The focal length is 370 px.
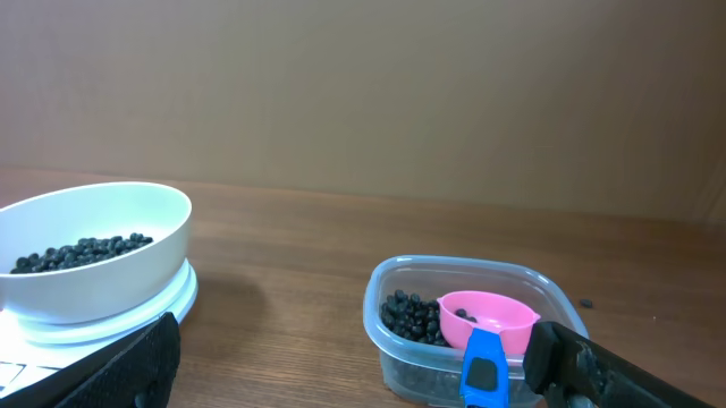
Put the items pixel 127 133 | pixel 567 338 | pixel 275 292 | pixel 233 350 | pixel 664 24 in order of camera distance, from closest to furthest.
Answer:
pixel 567 338, pixel 233 350, pixel 275 292, pixel 664 24, pixel 127 133

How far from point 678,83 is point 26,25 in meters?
1.002

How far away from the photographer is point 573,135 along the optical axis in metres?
0.571

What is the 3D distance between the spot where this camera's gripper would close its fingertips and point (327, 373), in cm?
24.0

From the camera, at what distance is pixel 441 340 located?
30.9 cm

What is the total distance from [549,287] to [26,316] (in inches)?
16.01

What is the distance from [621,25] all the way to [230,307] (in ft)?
2.038

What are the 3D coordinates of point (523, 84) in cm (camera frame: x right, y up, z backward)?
(24.6, 17.8, -54.8)

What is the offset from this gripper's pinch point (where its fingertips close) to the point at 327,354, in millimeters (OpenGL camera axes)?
(-28, -99, -231)

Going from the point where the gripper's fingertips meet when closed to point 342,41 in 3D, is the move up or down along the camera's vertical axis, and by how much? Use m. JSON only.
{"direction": "up", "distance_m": 0.277}

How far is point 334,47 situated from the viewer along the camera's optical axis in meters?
0.552

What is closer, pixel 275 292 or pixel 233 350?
pixel 233 350

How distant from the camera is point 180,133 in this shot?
2.078 feet

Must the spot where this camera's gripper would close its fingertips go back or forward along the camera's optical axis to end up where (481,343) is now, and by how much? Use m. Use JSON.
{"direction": "forward", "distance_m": 0.139}

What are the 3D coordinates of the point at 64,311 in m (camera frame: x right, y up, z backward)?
(-0.216, -0.079, -0.267)

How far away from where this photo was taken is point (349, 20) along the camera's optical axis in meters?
0.535

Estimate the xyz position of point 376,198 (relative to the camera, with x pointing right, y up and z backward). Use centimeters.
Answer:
(2.9, 0.8, -63.0)

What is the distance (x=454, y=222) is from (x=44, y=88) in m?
0.724

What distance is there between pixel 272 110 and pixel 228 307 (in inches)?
13.59

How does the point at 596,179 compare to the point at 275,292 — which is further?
the point at 596,179

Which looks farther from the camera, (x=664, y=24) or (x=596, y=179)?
(x=596, y=179)

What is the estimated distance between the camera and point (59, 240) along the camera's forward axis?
1.188 feet

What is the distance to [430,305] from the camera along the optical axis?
1.124 ft

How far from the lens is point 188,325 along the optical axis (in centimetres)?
34.8

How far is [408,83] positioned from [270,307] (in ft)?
1.261

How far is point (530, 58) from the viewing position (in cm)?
53.2

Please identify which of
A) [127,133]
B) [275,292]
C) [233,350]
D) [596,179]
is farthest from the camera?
[127,133]
